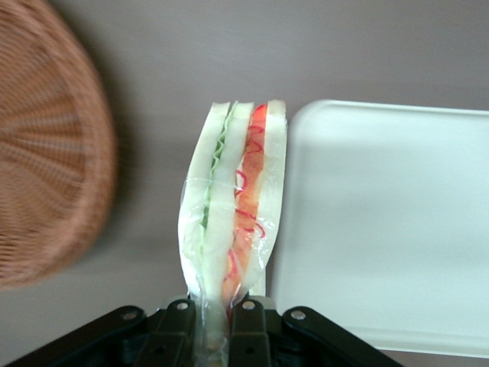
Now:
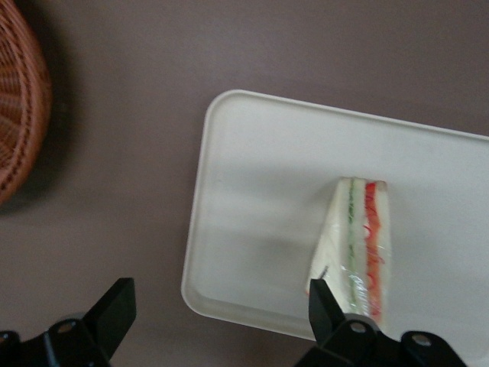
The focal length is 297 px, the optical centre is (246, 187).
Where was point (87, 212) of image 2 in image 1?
[158, 253]
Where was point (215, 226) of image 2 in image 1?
[304, 250]
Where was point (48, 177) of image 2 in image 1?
[110, 222]
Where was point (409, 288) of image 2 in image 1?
out of view
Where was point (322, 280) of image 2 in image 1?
on the gripper
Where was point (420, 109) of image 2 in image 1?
out of view
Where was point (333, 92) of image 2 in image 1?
[431, 91]
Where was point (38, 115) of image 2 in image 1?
[110, 160]
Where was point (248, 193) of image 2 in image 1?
[340, 211]
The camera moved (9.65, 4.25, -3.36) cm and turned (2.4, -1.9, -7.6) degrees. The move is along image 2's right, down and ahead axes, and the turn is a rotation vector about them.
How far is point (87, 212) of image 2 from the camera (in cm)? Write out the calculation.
In image 1: (158, 253)
Lens distortion: small
Without the rotation = (158, 253) rotated by (-2.4, 1.9, 7.6) degrees = (159, 254)
Parallax in x = 159 - 87 = 72 px
Pixels from centre = 159 - 246 = -87 px
Depth = (focal length * move right - pixels from centre * move ahead) / parallax = (297 * 9.65 - (-87) * (-3.36)) / 72 = (2866.05 - 292.32) / 72 = 2573.73 / 72 = 35.7 cm
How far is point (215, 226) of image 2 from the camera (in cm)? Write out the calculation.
In image 1: (304, 250)
Lens distortion: small
Without the rotation = (304, 250) rotated by (-2.4, 1.9, 7.6) degrees = (305, 271)
Parallax in x = 305 - 215 = 90 px
Pixels from centre = 305 - 246 = 59 px
Depth = (focal length * move right - pixels from centre * move ahead) / parallax = (297 * 9.65 - 59 * (-3.36)) / 90 = (2866.05 - (-198.24)) / 90 = 3064.29 / 90 = 34.0 cm
